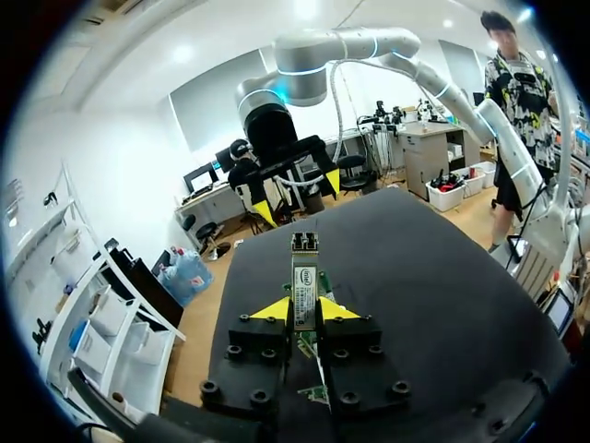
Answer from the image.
Input: Would you say the optical module at 304,277 lies more than 0.22 m from where the camera is?
Output: No.
Input: Tell me the distance from the camera to the spot at pixel 171,300. Give it in m.
Output: It's about 1.49 m away.
Input: Tell me: the spot at pixel 238,233 or the spot at pixel 397,109, which is nearer the camera?
Output: The spot at pixel 397,109 is the nearer one.
